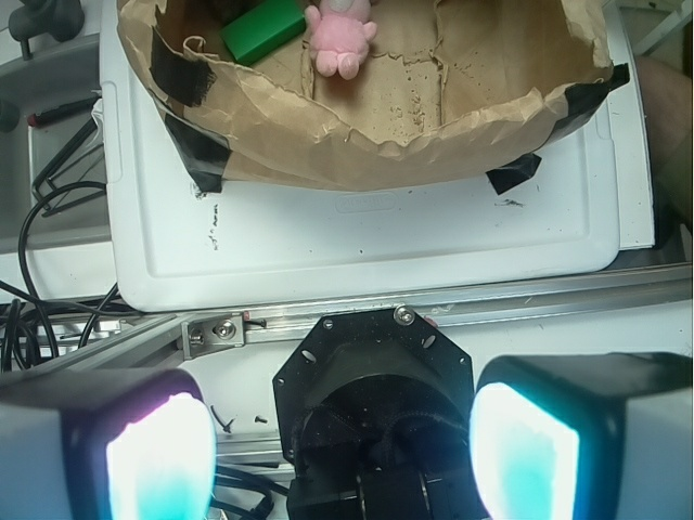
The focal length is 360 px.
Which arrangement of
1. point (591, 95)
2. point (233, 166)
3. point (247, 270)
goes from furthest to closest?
point (247, 270), point (233, 166), point (591, 95)

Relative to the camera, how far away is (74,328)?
29.8 centimetres

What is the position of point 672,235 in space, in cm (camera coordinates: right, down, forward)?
(31.2, -2.7, 29.5)

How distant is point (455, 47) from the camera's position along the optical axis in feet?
0.88

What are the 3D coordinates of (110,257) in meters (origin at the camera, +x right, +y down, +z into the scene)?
(-0.188, -0.007, 0.299)

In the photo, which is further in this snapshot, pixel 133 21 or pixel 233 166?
pixel 233 166

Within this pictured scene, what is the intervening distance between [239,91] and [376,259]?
0.545 feet

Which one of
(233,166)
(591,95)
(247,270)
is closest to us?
(591,95)

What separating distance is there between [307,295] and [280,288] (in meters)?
0.02

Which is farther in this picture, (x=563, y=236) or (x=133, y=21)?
(x=563, y=236)

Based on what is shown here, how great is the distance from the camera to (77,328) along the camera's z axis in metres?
0.30

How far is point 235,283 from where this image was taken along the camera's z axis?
0.930 feet

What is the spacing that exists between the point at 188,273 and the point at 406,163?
0.645ft

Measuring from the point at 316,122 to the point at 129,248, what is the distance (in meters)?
0.21

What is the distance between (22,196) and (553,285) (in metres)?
0.48

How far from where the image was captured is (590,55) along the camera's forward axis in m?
0.16

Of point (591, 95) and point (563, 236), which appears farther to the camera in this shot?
point (563, 236)

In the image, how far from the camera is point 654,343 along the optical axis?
0.30 m

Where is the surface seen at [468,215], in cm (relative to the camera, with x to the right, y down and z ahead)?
(11.2, -4.0, 28.6)

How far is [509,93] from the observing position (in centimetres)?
27.2

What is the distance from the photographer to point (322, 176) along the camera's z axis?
18.2cm

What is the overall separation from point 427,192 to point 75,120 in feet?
1.07

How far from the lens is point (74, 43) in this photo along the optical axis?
283mm
